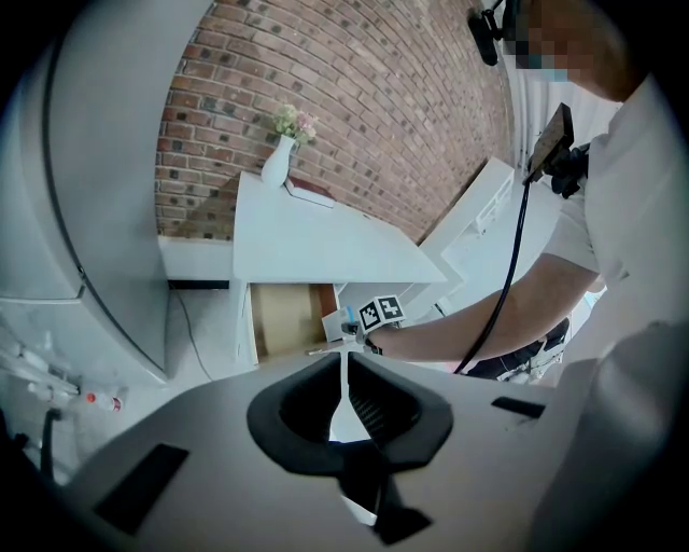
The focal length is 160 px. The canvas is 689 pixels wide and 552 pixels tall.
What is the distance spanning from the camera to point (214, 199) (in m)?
0.630

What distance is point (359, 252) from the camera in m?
0.587

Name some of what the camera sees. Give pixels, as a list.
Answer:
- brick wall [355, 108]

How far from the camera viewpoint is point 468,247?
7.719 feet

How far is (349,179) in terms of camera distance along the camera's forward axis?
91.5 cm

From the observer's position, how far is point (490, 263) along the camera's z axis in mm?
2320

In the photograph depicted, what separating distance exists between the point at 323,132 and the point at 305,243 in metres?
0.629

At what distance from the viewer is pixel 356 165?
862 millimetres

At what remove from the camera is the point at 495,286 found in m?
2.290

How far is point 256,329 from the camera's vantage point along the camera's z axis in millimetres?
456

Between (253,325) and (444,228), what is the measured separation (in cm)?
209.1

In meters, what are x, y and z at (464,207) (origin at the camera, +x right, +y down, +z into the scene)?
(1.356, -0.746, 1.550)

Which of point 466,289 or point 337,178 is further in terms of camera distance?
point 466,289

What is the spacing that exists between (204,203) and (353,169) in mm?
833

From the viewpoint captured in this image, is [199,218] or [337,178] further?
[337,178]

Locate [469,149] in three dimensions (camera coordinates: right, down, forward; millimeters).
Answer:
(1192, -1190, 1110)

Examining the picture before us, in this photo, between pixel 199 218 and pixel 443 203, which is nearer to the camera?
pixel 199 218

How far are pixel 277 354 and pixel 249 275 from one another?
332mm
